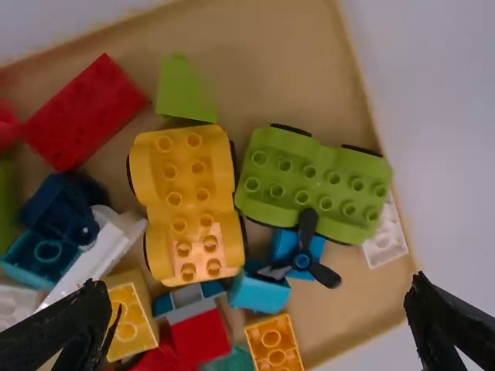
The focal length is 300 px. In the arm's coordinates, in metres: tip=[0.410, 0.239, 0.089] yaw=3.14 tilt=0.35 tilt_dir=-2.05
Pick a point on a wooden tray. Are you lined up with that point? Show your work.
Wooden tray: pixel (271, 46)
Spot straight below the gripper: (230, 224)
Gap right in the image ≈ 0.030 m
Gap up in the image ≈ 0.109 m
Image right, in the arm's axes = (cos(yaw), sin(yaw)) = (cos(3.14), sin(3.14)) = (-1.000, 0.002)
Image up, in the arm's axes = (-sin(yaw), cos(yaw)) = (-0.002, -1.000)
Move = gap right * image right + gap up * image up = 0.030 * (-1.000, 0.002) + 0.109 * (-0.002, -1.000) = (-0.030, -0.109) m
New position = tip + move = (0.410, 0.239) + (-0.030, -0.109) = (0.380, 0.130) m
Distance to move = sqrt((-0.030)^2 + (-0.109)^2) = 0.113 m
Lined up (within 0.02 m)? 0.113 >= 0.02, so no
